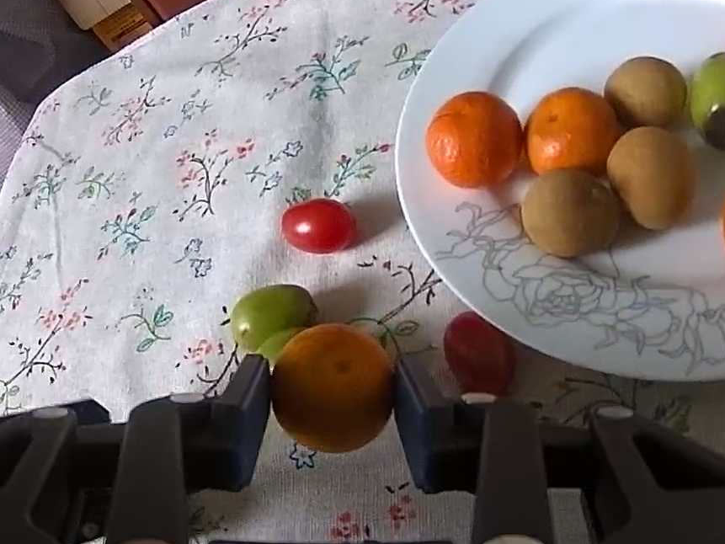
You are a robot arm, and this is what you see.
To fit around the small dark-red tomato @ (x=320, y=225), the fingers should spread 2 cm.
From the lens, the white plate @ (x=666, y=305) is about 16 cm away.
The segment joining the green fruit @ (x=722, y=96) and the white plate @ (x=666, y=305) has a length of 7 cm.
